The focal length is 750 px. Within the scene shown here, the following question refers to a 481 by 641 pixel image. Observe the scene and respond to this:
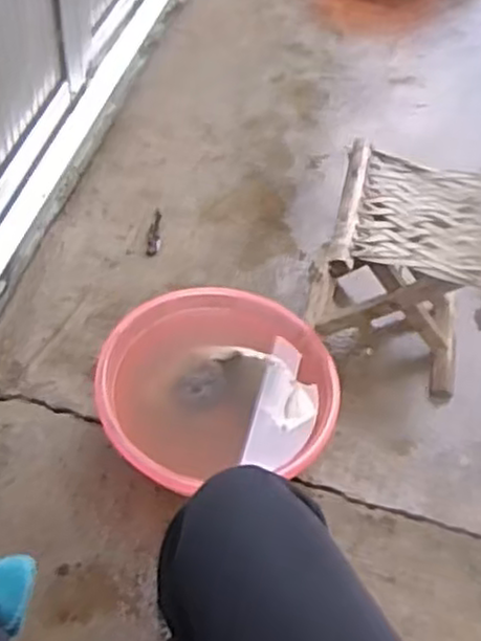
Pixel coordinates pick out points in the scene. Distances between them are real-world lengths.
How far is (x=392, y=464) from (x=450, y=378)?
6.79 inches

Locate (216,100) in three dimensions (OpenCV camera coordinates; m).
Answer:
(-0.052, -0.468, 1.578)

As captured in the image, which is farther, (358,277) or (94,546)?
(358,277)

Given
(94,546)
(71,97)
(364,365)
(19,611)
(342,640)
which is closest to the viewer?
(342,640)

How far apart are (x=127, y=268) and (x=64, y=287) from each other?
116 millimetres

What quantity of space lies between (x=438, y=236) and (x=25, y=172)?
2.305ft

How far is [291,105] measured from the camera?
62.67 inches

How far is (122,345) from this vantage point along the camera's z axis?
104.3 cm

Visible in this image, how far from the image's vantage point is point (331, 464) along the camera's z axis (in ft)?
3.532

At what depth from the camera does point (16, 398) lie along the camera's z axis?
1122mm

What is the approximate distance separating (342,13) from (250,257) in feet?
2.742

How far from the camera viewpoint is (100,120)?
4.780 feet

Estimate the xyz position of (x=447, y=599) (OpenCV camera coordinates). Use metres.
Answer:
(0.271, 0.366, 1.002)

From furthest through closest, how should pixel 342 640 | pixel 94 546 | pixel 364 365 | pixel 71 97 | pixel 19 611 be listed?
1. pixel 71 97
2. pixel 364 365
3. pixel 94 546
4. pixel 19 611
5. pixel 342 640

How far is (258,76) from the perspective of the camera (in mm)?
1645

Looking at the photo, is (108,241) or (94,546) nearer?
(94,546)

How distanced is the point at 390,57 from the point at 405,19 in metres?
0.191

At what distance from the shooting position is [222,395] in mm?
1075

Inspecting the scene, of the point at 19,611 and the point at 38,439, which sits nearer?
the point at 19,611

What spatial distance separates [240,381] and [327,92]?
81.8 centimetres

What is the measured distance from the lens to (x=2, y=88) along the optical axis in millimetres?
1189

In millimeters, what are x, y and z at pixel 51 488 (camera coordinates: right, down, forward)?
(-262, 233, 1030)

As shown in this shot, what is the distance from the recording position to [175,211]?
1.363 m
